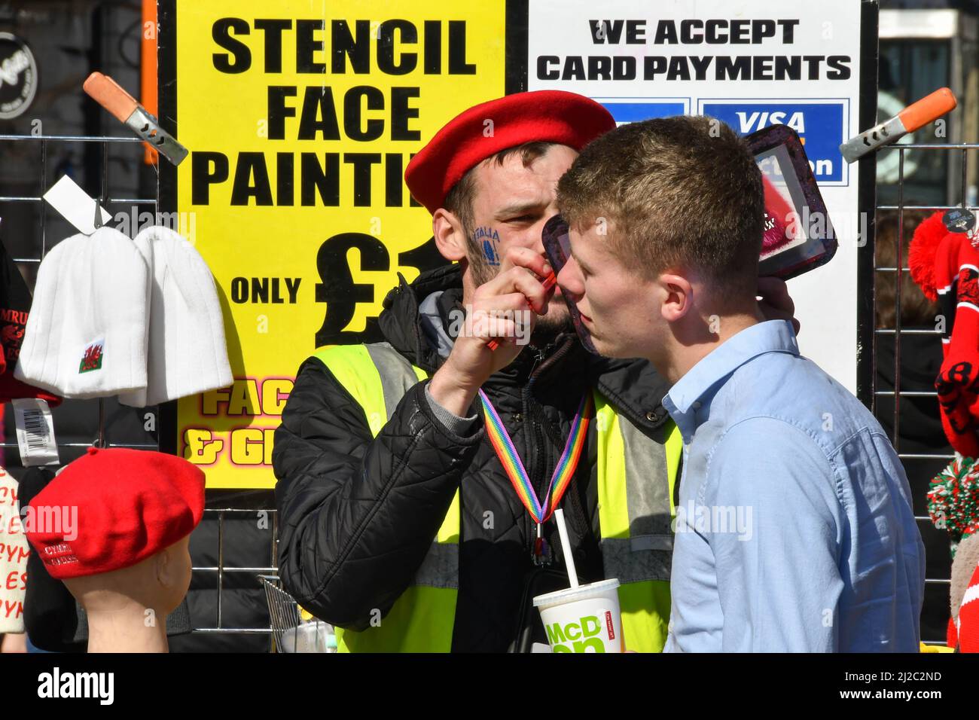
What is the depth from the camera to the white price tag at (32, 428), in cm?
332.2
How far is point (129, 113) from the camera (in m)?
3.15
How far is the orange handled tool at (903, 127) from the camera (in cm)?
311.9
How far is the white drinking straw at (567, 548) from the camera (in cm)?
201.4
